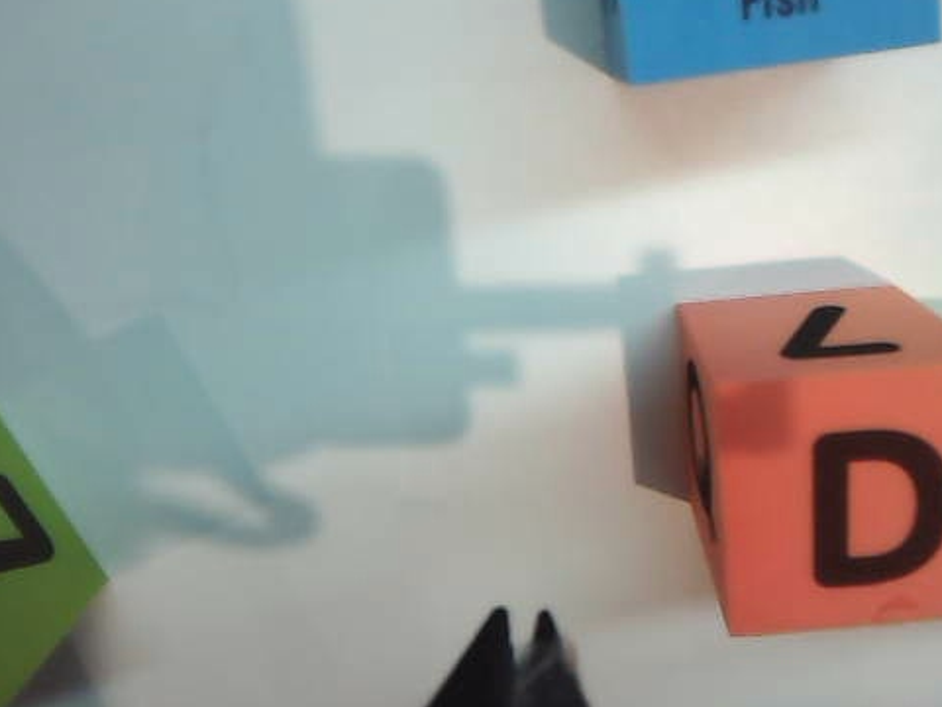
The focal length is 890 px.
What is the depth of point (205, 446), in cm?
20.4
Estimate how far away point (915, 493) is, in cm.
16.0
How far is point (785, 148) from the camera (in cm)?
19.4
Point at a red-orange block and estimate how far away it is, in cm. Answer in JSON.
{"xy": [844, 409], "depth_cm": 15.4}
